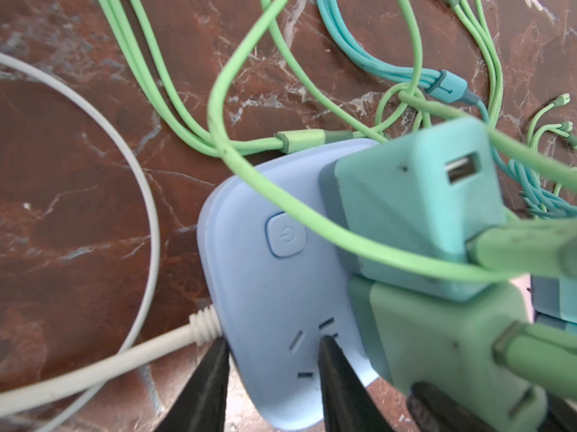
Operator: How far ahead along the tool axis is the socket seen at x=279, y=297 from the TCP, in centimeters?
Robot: About 0.6 centimeters
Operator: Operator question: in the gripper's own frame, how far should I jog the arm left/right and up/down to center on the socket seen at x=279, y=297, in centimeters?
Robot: 0.3 centimeters to the right, 2.1 centimeters up
